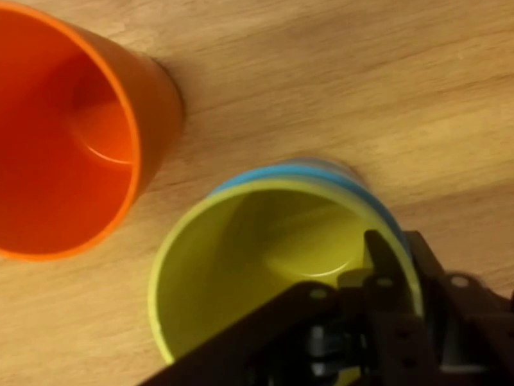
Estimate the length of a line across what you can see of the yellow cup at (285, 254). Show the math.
True size ≈ 8.1 cm
Opposite edges: (150, 285), (392, 230)
Apparent size = √((392 - 150)² + (285 - 230)²) = 248 px
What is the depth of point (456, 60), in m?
0.21
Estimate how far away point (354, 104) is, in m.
0.22
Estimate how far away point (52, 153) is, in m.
0.21
